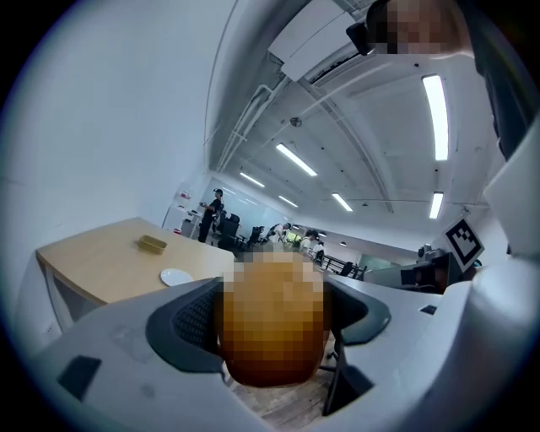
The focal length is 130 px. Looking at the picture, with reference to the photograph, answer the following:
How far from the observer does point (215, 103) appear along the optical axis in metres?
1.199

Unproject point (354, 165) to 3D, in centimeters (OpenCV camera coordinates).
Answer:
(213.7, -129.3, 281.2)

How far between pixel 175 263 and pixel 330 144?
11.061ft

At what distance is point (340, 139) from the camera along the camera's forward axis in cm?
231.4

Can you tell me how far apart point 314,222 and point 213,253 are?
204.15 inches

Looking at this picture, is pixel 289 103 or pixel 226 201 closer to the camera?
pixel 289 103

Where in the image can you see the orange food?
(272,321)

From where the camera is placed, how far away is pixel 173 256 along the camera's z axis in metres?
0.623

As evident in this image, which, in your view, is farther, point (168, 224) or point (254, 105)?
point (168, 224)

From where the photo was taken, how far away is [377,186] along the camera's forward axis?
2.830 metres

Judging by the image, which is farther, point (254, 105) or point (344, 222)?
point (344, 222)

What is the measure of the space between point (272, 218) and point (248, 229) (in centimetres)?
123.4

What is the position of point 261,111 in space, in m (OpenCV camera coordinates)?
(-0.142, -1.551, 1.580)

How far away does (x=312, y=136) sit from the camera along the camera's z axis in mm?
2612

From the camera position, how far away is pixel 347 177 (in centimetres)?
341.1

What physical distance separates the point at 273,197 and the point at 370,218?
13.359ft

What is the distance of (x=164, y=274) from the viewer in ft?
1.364

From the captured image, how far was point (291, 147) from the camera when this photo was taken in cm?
332.5
